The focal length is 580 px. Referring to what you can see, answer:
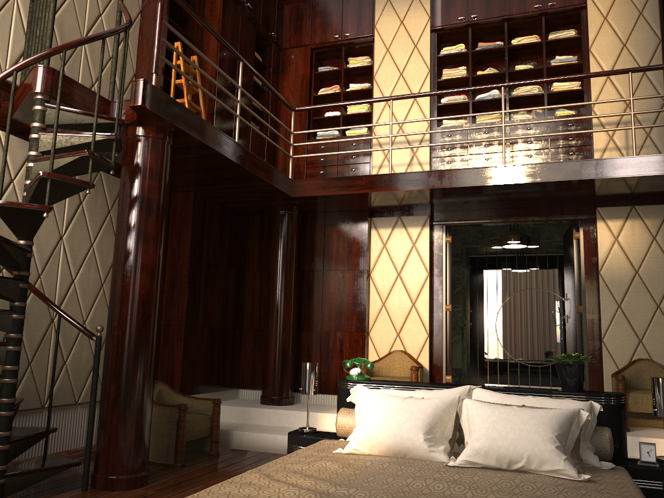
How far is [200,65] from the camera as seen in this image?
5374 millimetres

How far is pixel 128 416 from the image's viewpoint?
3.38 metres

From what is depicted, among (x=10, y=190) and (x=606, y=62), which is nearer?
(x=10, y=190)

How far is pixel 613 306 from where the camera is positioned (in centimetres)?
498

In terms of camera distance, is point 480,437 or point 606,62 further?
point 606,62

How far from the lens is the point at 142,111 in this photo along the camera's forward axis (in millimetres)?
3433

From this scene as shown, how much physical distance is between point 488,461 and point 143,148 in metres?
2.69

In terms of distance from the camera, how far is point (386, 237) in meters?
5.77

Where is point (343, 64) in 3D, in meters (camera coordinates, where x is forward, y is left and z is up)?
(6.38, -0.13, 2.05)

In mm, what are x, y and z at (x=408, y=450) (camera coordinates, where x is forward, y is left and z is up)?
(2477, -328, -870)

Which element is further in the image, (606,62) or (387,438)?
(606,62)

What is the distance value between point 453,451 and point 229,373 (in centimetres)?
342

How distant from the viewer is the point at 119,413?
3.37m

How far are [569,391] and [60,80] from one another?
3087mm

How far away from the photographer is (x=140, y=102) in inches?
132

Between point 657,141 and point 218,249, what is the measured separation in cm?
413

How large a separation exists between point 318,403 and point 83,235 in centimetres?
273

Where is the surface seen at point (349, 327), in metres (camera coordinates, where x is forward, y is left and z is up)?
(5.64, -0.18, -0.77)

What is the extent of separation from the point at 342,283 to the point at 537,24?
3.30 metres

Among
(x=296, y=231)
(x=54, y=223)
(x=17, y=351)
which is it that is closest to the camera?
(x=17, y=351)

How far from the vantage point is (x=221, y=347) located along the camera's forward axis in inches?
222

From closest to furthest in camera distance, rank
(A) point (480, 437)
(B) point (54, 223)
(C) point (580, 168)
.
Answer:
(A) point (480, 437)
(B) point (54, 223)
(C) point (580, 168)

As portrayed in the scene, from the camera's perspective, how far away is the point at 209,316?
5443 mm
